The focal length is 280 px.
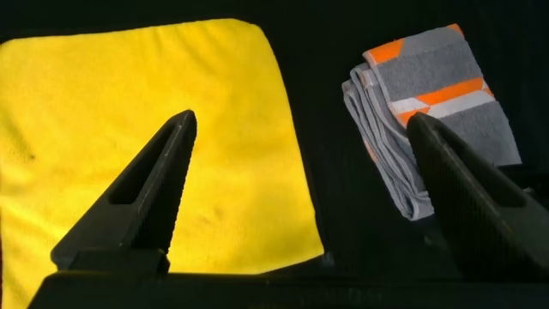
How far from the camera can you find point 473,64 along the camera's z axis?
35.5cm

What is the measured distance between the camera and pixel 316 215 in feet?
0.959

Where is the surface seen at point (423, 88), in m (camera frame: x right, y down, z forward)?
(0.185, -0.077, 0.331)

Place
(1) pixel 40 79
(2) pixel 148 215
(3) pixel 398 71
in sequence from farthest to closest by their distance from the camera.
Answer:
(3) pixel 398 71
(1) pixel 40 79
(2) pixel 148 215

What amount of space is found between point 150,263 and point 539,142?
481mm

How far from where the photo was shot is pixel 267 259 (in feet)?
0.879

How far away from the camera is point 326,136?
31.3 cm

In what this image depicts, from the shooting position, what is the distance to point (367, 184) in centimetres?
31.3

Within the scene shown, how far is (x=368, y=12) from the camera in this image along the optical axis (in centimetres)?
33.8

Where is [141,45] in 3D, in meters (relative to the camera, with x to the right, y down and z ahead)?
(-0.128, -0.108, 0.276)

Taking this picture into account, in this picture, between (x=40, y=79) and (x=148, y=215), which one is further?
(x=40, y=79)

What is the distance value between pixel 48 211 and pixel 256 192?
0.605 ft

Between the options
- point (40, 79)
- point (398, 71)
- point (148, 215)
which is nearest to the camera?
point (148, 215)

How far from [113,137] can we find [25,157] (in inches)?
2.92

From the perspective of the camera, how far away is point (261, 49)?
30.2 cm

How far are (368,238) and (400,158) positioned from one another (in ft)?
0.316

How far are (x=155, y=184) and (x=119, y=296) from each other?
4.1 centimetres

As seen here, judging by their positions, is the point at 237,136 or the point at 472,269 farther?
the point at 237,136

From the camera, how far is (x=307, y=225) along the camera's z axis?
284 millimetres

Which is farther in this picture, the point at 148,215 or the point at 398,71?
the point at 398,71

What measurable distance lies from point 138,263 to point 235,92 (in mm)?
242

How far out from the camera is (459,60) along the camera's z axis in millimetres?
353

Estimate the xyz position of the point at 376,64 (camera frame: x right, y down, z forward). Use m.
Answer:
(0.123, -0.102, 0.318)
